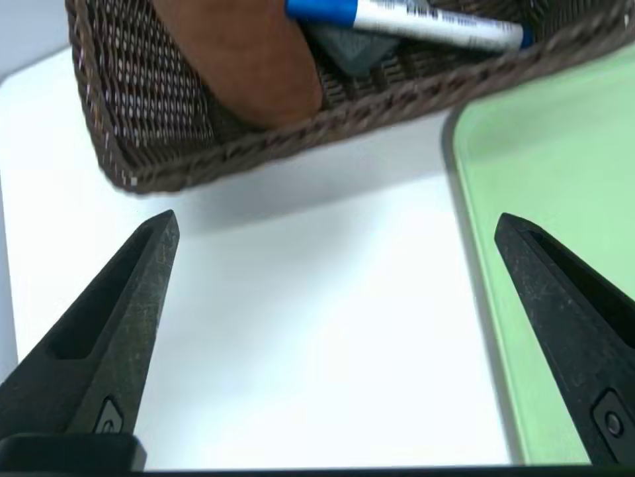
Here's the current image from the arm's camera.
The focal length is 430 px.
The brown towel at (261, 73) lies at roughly 24 cm from the camera.
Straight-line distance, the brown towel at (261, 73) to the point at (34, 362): 20 cm.
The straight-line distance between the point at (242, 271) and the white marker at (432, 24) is 21 cm.
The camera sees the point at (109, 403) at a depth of 7 cm.
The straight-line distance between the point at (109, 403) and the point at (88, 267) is 35 cm.
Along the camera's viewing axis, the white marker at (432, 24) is 25 cm out.
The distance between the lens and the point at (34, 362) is 7 cm.
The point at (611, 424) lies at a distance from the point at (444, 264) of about 21 cm.
